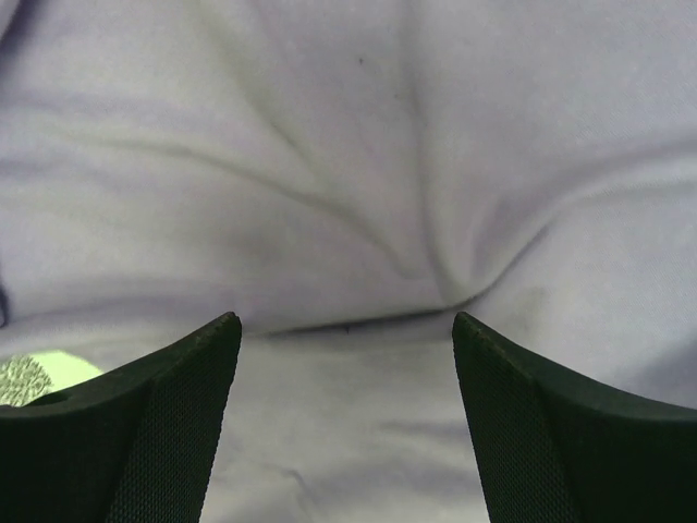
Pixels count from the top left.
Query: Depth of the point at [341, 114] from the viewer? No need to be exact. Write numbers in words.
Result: Fourteen centimetres
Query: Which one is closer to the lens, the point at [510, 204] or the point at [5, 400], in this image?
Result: The point at [510, 204]
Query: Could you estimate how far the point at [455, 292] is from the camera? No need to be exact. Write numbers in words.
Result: Sixteen centimetres
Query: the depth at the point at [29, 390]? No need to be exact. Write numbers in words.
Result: Twenty-one centimetres
